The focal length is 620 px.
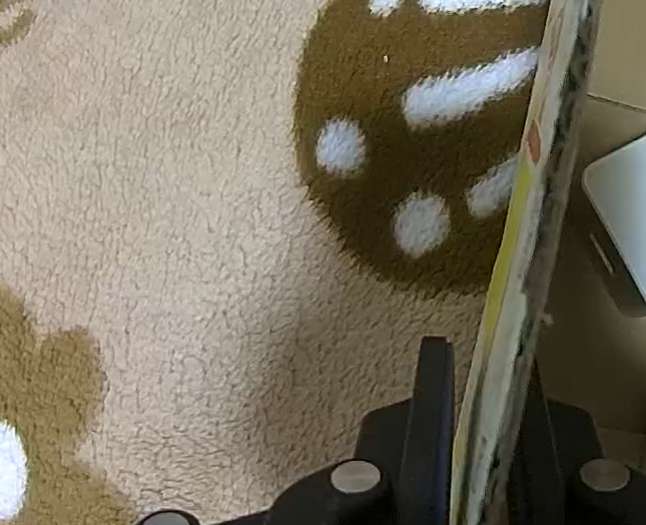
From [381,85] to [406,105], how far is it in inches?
0.41

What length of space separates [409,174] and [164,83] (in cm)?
8.9

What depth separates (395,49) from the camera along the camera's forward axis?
0.604 feet

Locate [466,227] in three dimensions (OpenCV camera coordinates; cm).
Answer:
(4.0, -1.0, 16.9)

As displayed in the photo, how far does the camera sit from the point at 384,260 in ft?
0.564

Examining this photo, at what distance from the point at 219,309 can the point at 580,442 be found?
0.117m

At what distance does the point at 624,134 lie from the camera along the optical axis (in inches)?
6.37

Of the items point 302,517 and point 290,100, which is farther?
point 290,100

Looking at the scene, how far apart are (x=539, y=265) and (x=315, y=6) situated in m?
0.156

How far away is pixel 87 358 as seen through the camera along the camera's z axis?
7.22 inches

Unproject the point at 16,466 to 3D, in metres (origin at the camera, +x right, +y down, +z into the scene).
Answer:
(-0.106, 0.068, 0.182)

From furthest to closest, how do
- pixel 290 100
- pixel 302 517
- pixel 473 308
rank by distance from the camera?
pixel 290 100, pixel 473 308, pixel 302 517

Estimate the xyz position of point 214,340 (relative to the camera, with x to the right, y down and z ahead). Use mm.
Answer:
(-32, 22, 177)

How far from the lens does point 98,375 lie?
0.596 feet

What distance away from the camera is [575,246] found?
0.515 ft

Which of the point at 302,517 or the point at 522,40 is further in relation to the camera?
the point at 522,40

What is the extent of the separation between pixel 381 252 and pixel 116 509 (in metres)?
0.113

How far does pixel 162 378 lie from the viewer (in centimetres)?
17.7

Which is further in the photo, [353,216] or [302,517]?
[353,216]

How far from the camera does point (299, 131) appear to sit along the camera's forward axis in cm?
18.4

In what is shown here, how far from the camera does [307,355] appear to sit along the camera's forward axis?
17.1 centimetres

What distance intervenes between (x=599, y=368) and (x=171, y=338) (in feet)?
0.396

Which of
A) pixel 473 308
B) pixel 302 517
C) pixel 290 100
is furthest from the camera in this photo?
pixel 290 100
